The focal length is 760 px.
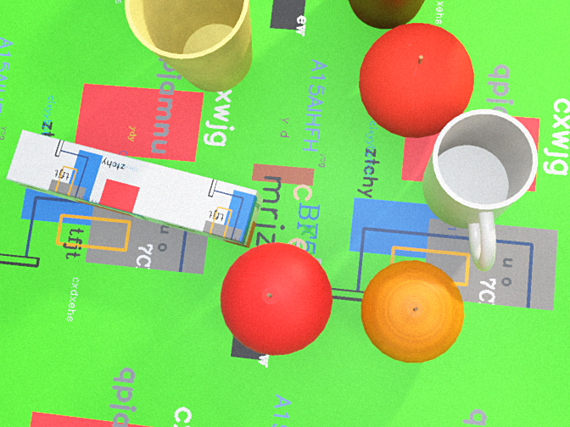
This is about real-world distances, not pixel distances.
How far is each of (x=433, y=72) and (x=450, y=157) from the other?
85 mm

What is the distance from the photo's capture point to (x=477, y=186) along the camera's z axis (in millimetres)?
577

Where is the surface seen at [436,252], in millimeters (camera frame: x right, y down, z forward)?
(115, 30, 576)

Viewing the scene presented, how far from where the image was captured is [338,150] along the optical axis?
596 millimetres

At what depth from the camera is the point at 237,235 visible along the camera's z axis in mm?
555

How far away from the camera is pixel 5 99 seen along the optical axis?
0.631 metres

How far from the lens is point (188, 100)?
0.615m

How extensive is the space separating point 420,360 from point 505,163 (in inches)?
6.41

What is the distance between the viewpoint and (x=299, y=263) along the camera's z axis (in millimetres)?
521

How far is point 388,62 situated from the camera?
0.528 m

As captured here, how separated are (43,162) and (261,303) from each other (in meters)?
0.207

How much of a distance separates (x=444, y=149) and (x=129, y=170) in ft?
0.781

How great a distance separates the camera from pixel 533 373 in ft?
1.820

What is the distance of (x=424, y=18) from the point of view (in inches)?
23.90

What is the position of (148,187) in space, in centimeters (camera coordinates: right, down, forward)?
(-10.1, -1.9, 56.7)

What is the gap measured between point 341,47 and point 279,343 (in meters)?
0.246

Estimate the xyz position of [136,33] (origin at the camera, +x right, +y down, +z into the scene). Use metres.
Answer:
(-0.100, -0.121, 0.512)
